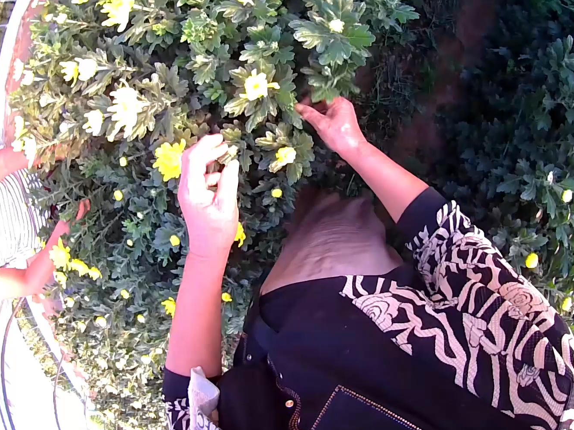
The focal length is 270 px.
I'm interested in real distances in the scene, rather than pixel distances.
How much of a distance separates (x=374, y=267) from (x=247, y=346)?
0.710 ft

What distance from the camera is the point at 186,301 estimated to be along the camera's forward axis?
300 mm

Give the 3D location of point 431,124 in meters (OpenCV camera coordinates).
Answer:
(0.572, -0.369, 0.909)

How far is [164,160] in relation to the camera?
0.397m

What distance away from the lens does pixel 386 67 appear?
93.9 cm

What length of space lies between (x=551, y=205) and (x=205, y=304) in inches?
19.68

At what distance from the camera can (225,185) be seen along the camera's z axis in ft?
1.025

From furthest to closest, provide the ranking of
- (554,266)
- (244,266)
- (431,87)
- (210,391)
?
(431,87), (244,266), (554,266), (210,391)

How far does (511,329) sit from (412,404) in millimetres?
92

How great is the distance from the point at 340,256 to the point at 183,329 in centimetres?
25.8

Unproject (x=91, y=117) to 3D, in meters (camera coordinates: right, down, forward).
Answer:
(-0.320, -0.160, 0.327)

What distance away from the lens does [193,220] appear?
294 mm

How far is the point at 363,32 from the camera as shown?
27.0cm

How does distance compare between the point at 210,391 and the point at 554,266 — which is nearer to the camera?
the point at 210,391

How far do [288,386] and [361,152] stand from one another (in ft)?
1.091

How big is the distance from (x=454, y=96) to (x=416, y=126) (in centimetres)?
21.6

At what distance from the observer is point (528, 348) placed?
107 millimetres

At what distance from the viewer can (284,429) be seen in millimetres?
185

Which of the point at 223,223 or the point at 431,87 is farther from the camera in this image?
the point at 431,87

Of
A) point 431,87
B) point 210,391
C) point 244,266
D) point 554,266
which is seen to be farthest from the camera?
point 431,87

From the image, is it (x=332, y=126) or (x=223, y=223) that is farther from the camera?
(x=332, y=126)

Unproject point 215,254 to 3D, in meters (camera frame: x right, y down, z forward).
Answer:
(-0.086, 0.046, 0.309)

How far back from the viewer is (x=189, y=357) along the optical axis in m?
0.283
